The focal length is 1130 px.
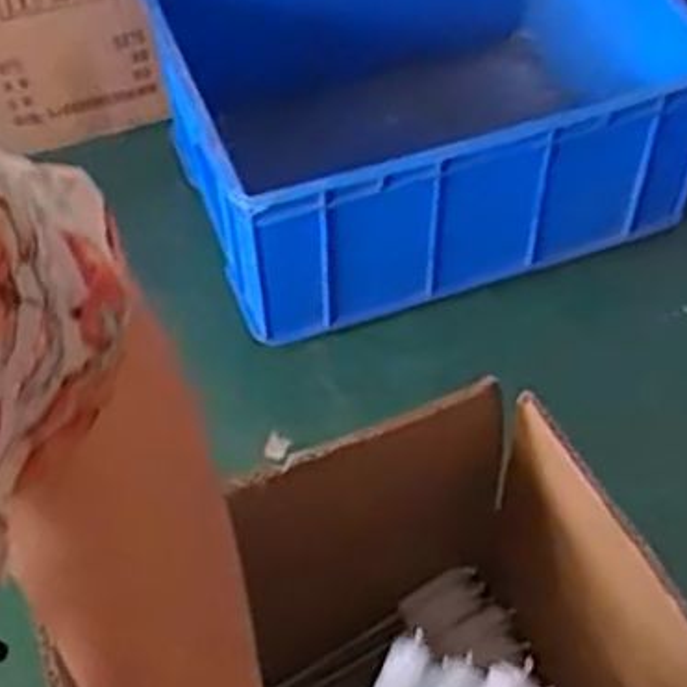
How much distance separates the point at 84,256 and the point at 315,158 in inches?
47.70

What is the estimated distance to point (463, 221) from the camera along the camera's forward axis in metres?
1.188

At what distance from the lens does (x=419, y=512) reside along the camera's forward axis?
79.1 centimetres

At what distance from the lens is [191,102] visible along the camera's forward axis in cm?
117.3

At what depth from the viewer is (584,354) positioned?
131.5 cm

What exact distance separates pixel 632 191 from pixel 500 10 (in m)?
0.401

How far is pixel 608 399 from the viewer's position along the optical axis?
131.3 cm

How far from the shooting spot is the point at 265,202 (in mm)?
1063

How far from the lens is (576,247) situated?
1287 mm

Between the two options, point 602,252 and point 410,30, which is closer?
point 602,252

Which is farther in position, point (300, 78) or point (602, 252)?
point (300, 78)

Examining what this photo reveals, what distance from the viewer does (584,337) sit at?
131.2 cm

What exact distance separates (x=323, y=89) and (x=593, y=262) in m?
0.437

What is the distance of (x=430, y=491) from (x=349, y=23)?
857 mm

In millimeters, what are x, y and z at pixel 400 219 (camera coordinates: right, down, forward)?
(57, -126, 1147)

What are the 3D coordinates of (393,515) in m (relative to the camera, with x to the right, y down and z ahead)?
(0.033, 0.119, 0.801)

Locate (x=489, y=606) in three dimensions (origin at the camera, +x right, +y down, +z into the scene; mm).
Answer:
(96, 174, 778)

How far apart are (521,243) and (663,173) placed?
0.164 metres

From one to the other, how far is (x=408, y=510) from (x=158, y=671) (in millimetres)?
436

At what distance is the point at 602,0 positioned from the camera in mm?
1391
